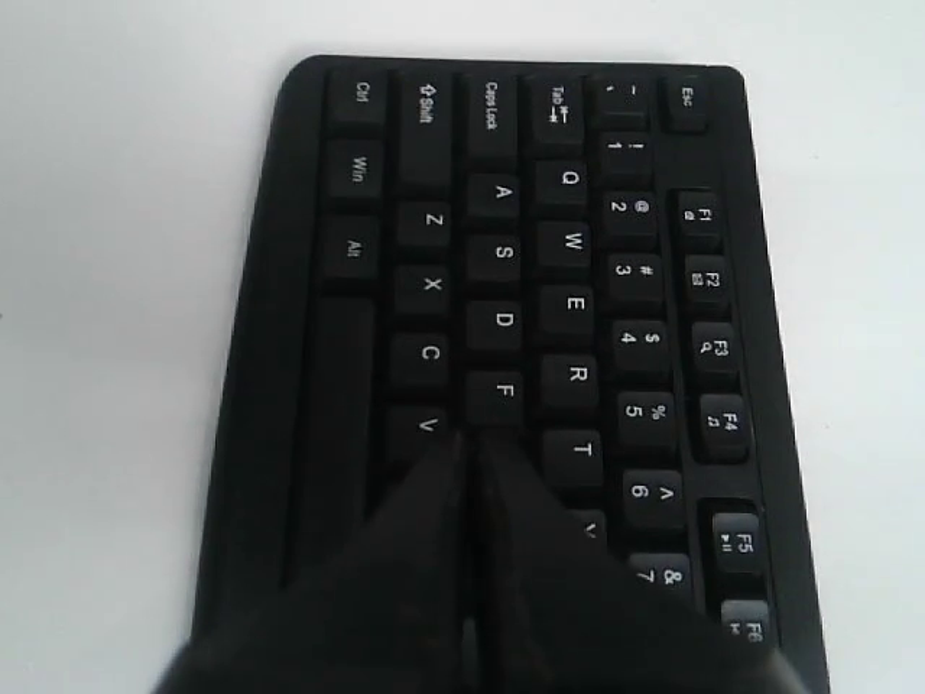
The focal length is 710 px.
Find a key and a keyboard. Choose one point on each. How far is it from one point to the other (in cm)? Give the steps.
Key: at (425, 93), depth ≈ 20.7 cm
Keyboard: at (525, 242), depth ≈ 19.5 cm
Gap in the image plane ≈ 5.2 cm
Depth gap = 20.7 - 19.5 = 1.2 cm
Distance = sqrt(gap in the image plane^2 + depth gap^2) = sqrt(5.2^2 + 1.2^2) = 5.3 cm
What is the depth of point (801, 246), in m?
0.22
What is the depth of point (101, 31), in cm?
22.9
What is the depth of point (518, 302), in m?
0.19
